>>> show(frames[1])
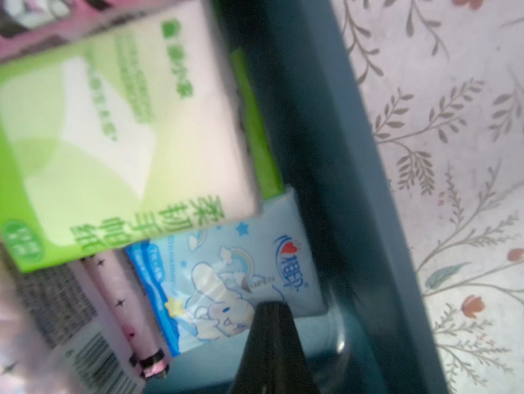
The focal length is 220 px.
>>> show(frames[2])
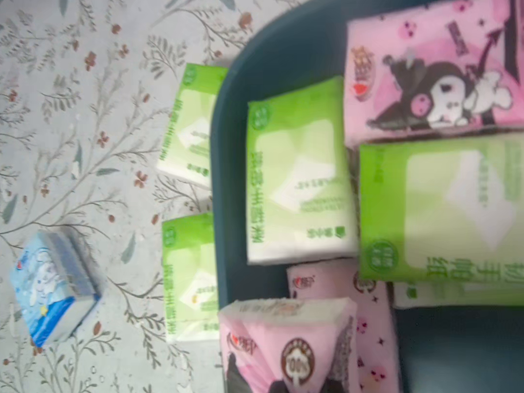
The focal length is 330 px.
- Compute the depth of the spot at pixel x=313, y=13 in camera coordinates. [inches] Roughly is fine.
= 6
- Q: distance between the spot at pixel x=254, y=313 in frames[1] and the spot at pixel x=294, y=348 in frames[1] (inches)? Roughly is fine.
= 1
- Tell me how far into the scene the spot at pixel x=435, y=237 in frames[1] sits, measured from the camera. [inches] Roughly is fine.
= 4
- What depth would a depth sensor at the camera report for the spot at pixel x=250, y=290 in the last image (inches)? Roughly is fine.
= 6
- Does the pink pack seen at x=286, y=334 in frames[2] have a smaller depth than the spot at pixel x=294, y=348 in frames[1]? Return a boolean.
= false
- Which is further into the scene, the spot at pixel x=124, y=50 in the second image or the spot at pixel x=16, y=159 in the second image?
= spot at pixel x=16, y=159 in the second image
